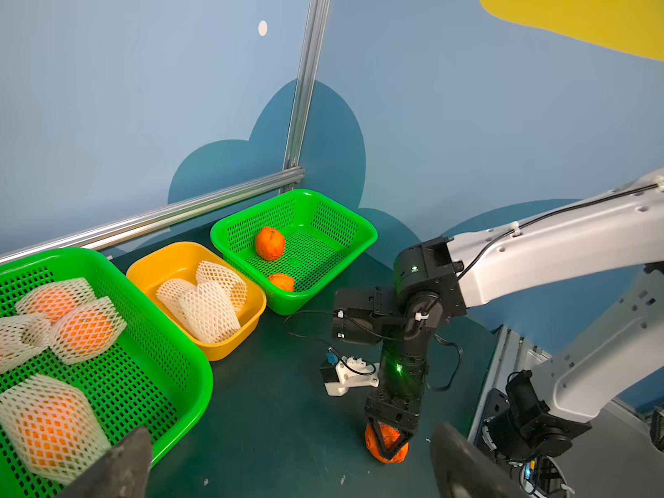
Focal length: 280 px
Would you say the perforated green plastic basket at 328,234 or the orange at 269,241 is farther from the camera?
The perforated green plastic basket.
